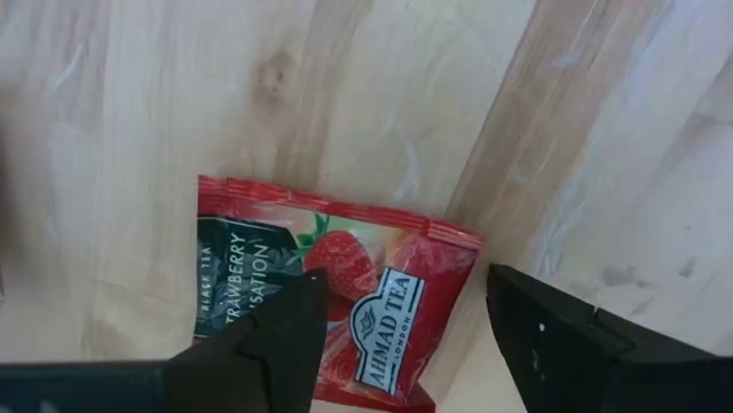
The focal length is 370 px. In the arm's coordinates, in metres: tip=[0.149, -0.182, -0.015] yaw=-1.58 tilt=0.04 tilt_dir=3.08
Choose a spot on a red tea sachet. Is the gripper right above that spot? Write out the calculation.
Red tea sachet: at (332, 286)
Going straight down, the gripper lands at: (404, 274)
Gap right in the image ≈ -0.020 m
Gap up in the image ≈ 0.002 m
Image right, in the arm's axes = (cos(yaw), sin(yaw)) = (cos(-1.58), sin(-1.58)) = (-0.009, -1.000)
Image up, in the arm's axes = (-sin(yaw), cos(yaw)) = (1.000, -0.009)
Move = gap right · image right + gap up · image up = -0.020 · (-0.009, -1.000) + 0.002 · (1.000, -0.009) = (0.002, 0.020) m
Target = tip + move = (0.149, -0.182) + (0.002, 0.020) = (0.151, -0.162) m
Length of the move = √(0.002² + 0.020²) = 0.02010 m
Lined up (within 0.02 m)? 0.02010 ≥ 0.02, so no
